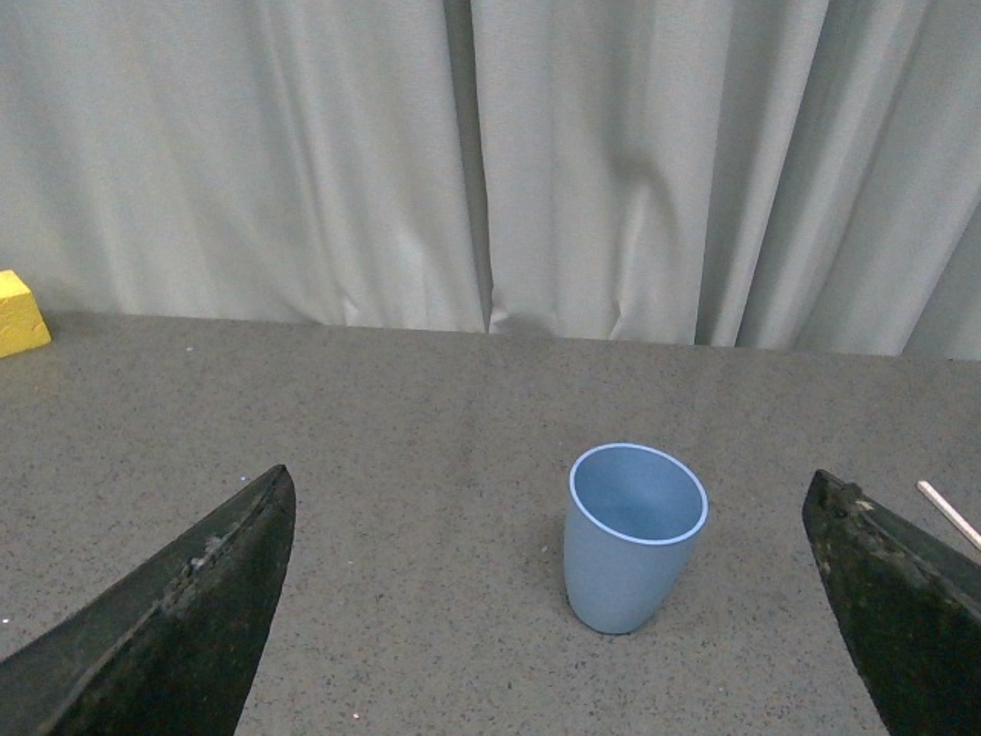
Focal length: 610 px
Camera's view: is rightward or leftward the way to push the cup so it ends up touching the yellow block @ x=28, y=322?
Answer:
leftward
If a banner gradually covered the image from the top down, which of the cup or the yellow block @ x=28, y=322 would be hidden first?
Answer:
the yellow block
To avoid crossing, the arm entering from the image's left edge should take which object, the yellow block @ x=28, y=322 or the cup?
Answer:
the yellow block
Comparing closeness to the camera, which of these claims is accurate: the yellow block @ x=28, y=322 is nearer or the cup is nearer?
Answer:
the cup is nearer
